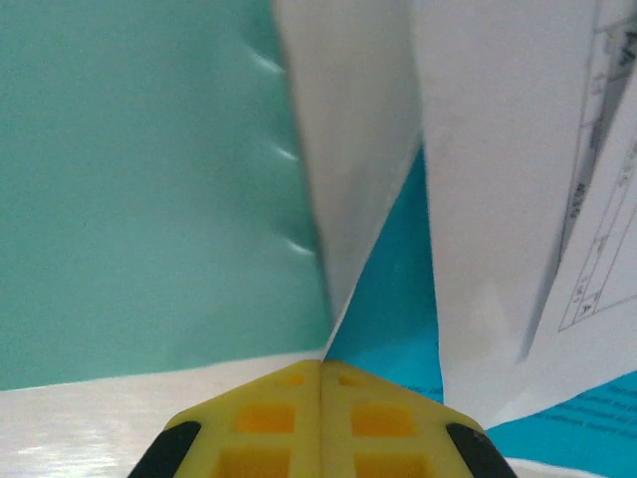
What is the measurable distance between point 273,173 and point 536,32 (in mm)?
67

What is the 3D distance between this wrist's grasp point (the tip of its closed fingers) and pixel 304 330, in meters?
0.031

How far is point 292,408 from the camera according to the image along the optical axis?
0.070 metres

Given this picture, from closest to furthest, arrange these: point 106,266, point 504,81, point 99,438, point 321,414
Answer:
1. point 321,414
2. point 504,81
3. point 106,266
4. point 99,438

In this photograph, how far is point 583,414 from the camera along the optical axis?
0.138 metres

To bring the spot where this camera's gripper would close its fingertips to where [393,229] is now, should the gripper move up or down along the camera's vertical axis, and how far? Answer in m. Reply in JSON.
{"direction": "up", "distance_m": 0.036}

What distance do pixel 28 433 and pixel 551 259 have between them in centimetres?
19.9

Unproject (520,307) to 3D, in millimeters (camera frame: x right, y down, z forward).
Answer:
(61, 20, 117)

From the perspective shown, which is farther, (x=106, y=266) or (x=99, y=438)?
(x=99, y=438)

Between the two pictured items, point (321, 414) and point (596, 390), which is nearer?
point (321, 414)

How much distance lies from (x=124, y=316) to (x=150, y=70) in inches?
2.98

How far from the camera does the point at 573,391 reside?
13.3 cm

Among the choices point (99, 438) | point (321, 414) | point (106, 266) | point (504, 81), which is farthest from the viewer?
point (99, 438)

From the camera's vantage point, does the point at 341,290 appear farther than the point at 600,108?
Yes

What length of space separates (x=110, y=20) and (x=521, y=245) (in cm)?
11.5

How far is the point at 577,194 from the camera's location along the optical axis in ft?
0.329

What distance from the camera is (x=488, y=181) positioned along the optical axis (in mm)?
99

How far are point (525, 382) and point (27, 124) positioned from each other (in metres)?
0.166

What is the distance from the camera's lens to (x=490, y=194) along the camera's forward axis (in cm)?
10.1

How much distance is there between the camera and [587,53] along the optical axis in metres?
0.085

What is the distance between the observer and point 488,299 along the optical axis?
115mm

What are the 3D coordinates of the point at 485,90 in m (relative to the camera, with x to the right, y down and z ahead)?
(0.039, -0.034, 0.089)

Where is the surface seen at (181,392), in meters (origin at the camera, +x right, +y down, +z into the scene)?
(-0.048, 0.055, 0.140)

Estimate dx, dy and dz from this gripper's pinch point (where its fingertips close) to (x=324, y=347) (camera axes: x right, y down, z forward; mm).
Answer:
(1, -1, 24)

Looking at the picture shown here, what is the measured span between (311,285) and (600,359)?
0.098m

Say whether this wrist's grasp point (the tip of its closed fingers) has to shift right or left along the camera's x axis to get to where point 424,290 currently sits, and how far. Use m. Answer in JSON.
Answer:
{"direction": "right", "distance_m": 0.030}

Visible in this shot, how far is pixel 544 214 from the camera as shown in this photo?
10.3cm
